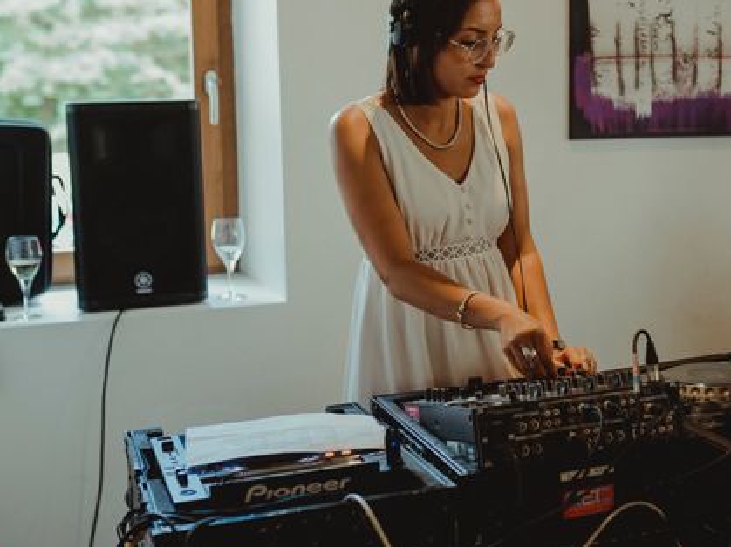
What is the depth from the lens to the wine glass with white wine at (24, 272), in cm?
248.0
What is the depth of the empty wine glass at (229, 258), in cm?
269.9
